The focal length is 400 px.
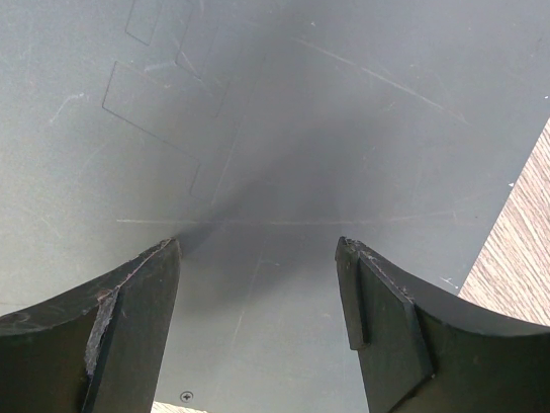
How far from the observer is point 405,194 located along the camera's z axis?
16.3 cm

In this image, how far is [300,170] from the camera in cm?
15.3

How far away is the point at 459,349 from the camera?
0.205 feet

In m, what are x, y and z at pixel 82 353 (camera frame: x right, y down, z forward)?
(-0.036, 0.028, 0.073)

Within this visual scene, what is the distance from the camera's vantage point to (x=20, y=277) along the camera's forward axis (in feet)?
0.48

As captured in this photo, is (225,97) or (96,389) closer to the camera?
(96,389)

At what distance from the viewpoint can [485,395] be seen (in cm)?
5.9

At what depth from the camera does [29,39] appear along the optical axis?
4.90 inches

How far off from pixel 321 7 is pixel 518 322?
11.5 cm

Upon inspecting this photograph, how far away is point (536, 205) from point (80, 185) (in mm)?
235

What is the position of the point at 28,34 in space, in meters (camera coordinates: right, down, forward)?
(-0.080, -0.056, 0.124)

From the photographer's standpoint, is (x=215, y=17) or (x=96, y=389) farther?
(x=215, y=17)

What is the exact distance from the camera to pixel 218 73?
138 mm

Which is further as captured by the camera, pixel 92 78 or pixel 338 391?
pixel 338 391

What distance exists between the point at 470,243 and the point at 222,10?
0.14m

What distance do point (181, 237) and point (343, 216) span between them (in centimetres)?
6.5

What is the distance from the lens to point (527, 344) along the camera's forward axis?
47mm

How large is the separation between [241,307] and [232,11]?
113 millimetres

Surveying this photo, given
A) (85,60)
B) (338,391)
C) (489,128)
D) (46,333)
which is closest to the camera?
(46,333)

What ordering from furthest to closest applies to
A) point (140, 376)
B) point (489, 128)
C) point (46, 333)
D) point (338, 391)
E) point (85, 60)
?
point (338, 391) → point (489, 128) → point (85, 60) → point (140, 376) → point (46, 333)

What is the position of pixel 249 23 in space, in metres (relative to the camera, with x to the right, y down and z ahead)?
(-0.009, -0.063, 0.135)

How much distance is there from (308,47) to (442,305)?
0.324ft

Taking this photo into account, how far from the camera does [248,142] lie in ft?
0.48
